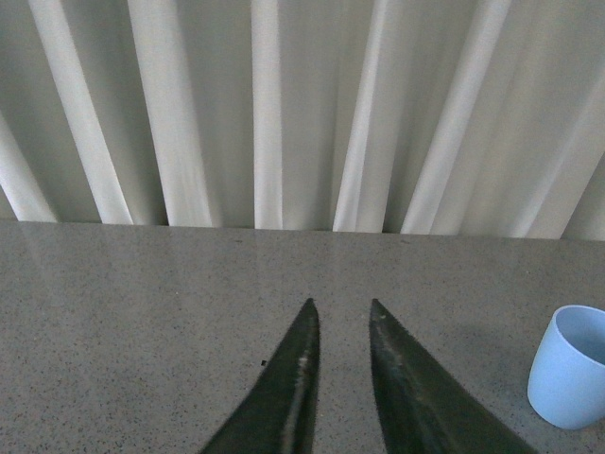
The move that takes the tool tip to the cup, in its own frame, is 23 cm to the right, 22 cm down and 14 cm forward.
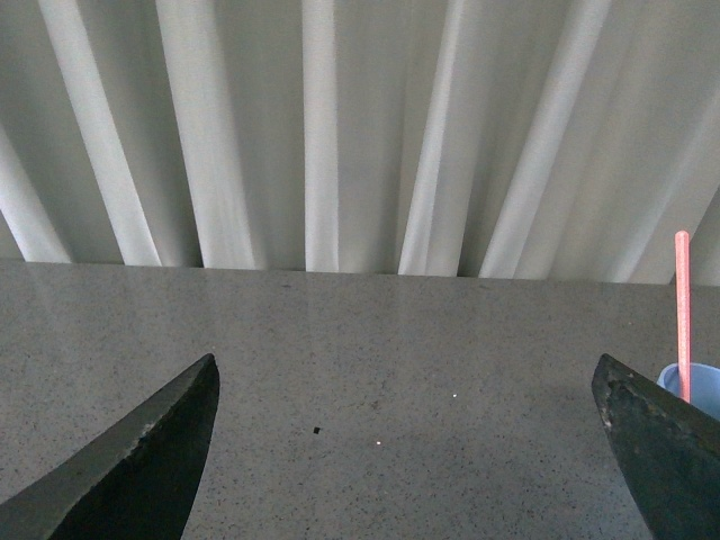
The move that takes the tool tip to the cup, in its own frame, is 27 cm to the right, 18 cm down and 20 cm forward.
